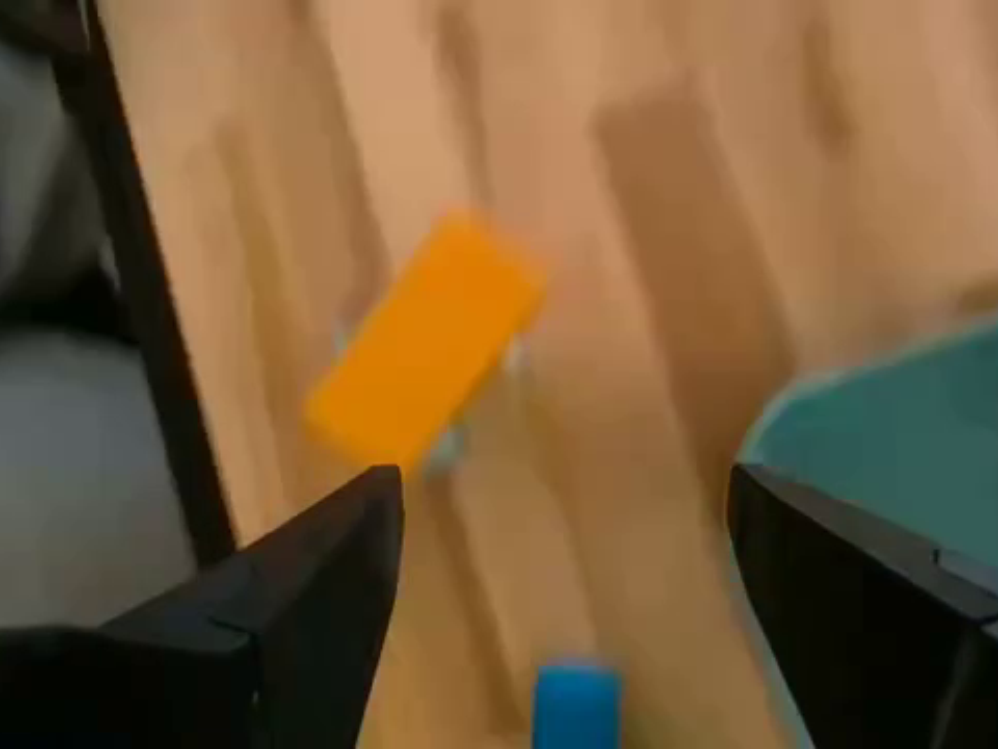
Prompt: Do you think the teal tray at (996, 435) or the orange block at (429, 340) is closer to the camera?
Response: The orange block.

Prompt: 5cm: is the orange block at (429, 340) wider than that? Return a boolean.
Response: False

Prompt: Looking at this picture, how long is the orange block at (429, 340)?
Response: 63mm.

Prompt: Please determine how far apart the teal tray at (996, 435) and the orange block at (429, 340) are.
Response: 197mm.

